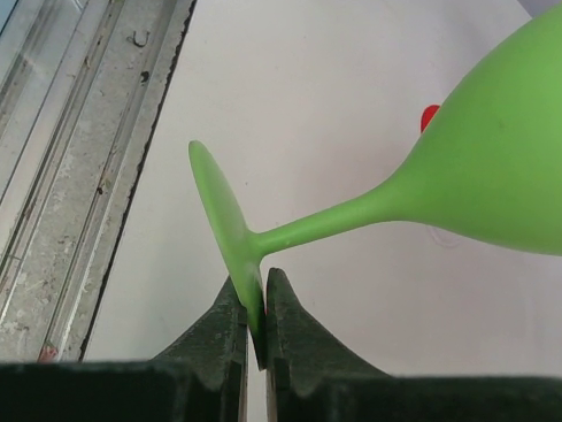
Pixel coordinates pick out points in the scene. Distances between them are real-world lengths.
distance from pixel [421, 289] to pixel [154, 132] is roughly 27 cm
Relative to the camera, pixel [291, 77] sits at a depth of 35 cm.
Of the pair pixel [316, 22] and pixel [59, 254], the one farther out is pixel [316, 22].
